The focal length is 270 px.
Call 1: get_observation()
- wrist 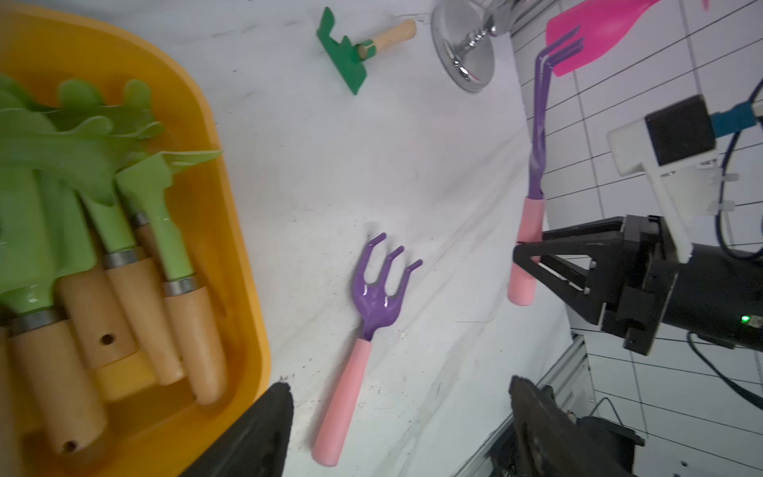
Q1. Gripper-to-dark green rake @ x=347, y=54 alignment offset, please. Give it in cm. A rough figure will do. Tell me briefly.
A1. Adjust 5 cm to the left and 13 cm up.

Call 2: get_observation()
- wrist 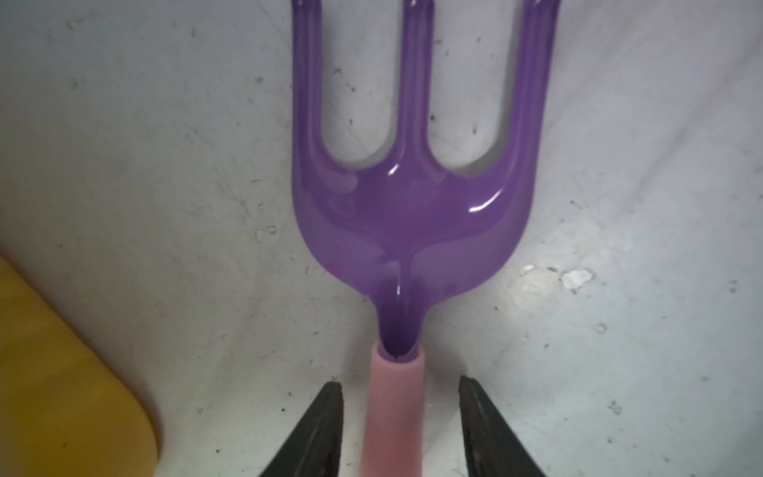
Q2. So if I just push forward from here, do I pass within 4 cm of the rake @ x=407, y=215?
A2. No

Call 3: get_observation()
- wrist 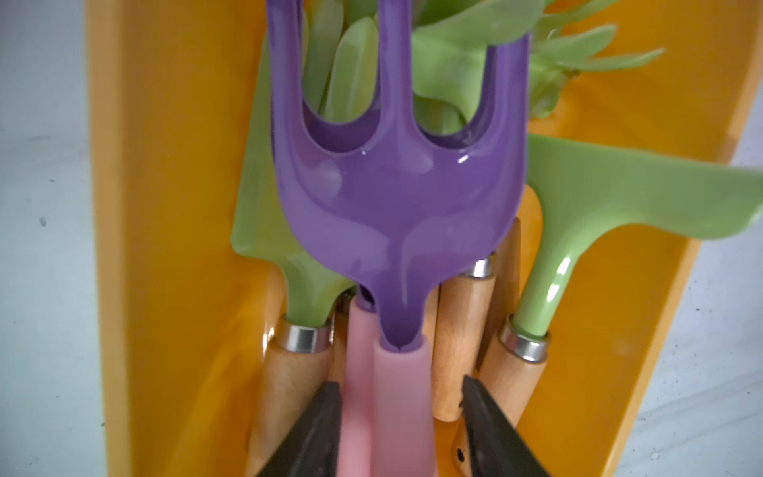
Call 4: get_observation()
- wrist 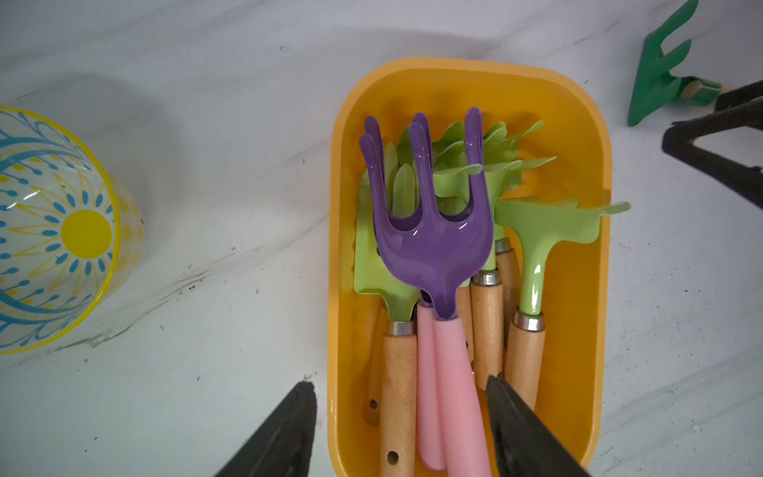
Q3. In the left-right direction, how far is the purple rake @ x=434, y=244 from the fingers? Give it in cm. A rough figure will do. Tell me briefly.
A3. For the purple rake @ x=434, y=244: 2 cm to the right.

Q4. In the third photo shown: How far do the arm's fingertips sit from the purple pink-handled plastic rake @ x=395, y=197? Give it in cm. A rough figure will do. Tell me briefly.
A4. About 7 cm.

